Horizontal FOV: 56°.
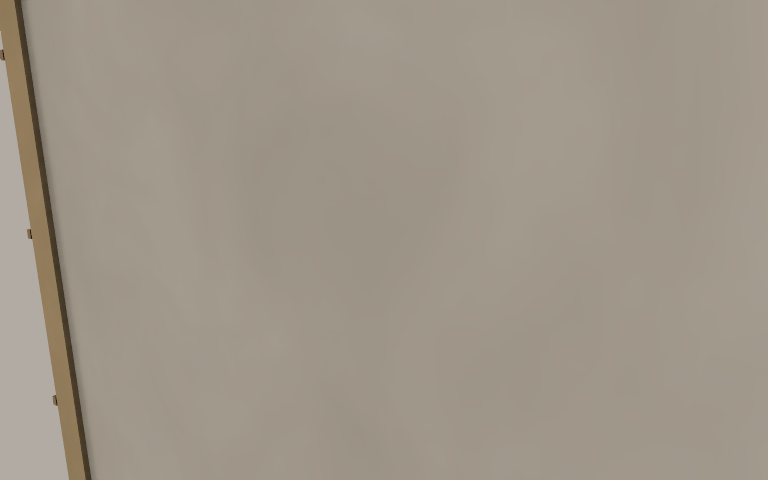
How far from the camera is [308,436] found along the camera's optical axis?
0.831m

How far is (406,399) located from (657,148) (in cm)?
34.7

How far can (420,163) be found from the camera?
2.151 ft

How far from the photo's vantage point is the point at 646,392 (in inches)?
21.50

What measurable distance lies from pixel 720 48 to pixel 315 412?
55.4 centimetres

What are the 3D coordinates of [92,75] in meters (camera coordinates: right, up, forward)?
(-0.413, 0.233, 1.027)

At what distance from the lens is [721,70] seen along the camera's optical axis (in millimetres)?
474

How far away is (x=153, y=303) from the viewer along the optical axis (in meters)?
1.018

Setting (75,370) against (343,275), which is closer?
(343,275)

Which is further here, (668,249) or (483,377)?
(483,377)

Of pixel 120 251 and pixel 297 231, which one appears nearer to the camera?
pixel 297 231

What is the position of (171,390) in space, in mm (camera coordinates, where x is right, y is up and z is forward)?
(-300, -213, 1024)

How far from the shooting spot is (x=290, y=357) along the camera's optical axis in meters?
0.830

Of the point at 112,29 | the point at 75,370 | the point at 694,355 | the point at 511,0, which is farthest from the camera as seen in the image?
the point at 75,370

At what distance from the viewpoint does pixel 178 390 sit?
101.1 cm

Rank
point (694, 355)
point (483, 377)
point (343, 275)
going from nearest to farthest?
point (694, 355) → point (483, 377) → point (343, 275)

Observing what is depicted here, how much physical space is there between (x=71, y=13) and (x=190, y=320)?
0.478 meters

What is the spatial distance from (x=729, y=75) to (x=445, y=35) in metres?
0.234

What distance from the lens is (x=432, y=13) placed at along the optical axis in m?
0.620

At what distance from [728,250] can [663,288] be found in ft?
0.177

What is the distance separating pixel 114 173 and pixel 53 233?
24.3 centimetres

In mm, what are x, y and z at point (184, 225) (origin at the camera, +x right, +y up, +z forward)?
(-256, 19, 932)

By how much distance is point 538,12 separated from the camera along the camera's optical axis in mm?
554
